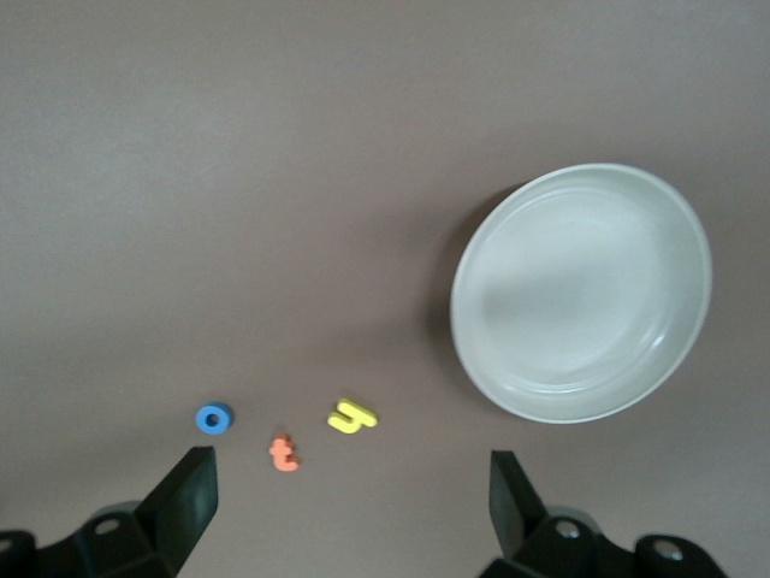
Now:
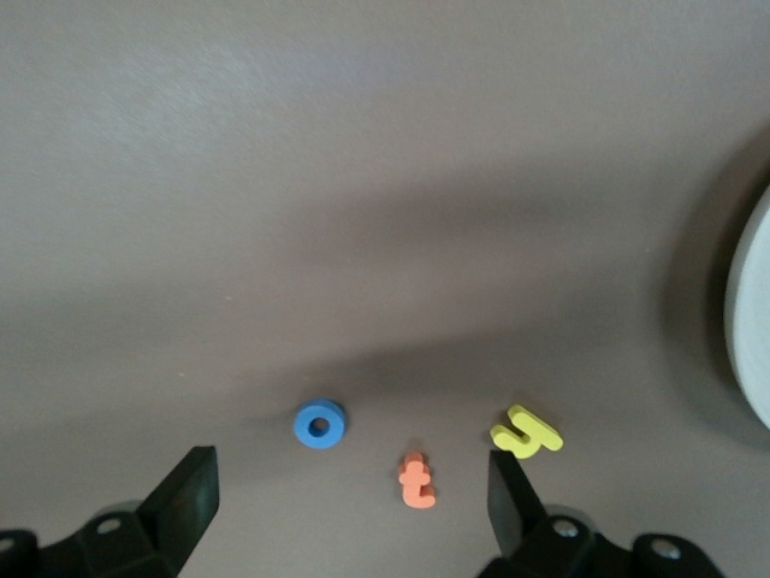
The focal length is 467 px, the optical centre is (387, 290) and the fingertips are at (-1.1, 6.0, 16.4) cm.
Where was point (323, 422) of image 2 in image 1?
[215, 416]
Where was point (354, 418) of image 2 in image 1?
[237, 413]
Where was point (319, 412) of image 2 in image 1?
[212, 410]
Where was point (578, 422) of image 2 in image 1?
[384, 405]
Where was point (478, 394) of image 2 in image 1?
[318, 392]
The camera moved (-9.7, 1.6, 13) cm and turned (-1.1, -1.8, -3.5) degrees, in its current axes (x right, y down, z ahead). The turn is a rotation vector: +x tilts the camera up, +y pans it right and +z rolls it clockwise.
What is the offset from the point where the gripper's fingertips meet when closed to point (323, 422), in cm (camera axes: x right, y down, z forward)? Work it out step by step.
Same point in image 1: (215, 416)
Lens distortion: small
Corrected for the turn = (215, 416) rotated by (1.1, 1.8, 3.5) degrees = (225, 395)
Parallax in x = 225 − 323 = -98 px
Pixels from centre = 225 − 387 = -162 px
Depth = (focal length × move right − pixels from centre × move ahead) / parallax = (467 × (-9.7) − (-162) × 13) / (-98) = (-4529.9 − (-2106)) / (-98) = -2423.9 / (-98) = 24.7 cm
Right of the camera = (x − centre x) × depth / focal length = (323 − 387) × 24.7 / 467 = -3.4 cm
Down from the camera = (y − centre y) × depth / focal length = (422 − 290) × 24.7 / 467 = 7.0 cm
From the fingertips = (right, down, depth) − fingertips = (-3.4, 7.0, 24.7) − (-1.1, 6.0, 16.4) = (-2.3, 1.0, 8.3) cm
Is that point where the fingertips would close? no
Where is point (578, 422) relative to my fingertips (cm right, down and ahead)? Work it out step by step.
Same point in image 1: (384, 405)
Lens distortion: small
Corrected for the turn = (384, 405) rotated by (1.1, 1.8, 3.5) degrees = (392, 396)
Parallax in x = 392 − 578 = -186 px
Pixels from centre = 392 − 387 = 5 px
Depth = (focal length × move right − pixels from centre × move ahead) / parallax = (467 × (-9.7) − 5 × 13) / (-186) = (-4529.9 − 65) / (-186) = -4594.9 / (-186) = 24.7 cm
Right of the camera = (x − centre x) × depth / focal length = (578 − 387) × 24.7 / 467 = 10.1 cm
Down from the camera = (y − centre y) × depth / focal length = (422 − 290) × 24.7 / 467 = 7.0 cm
From the fingertips = (right, down, depth) − fingertips = (10.1, 7.0, 24.7) − (-1.1, 6.0, 16.4) = (11.2, 1.0, 8.3) cm
Is that point where the fingertips would close? no
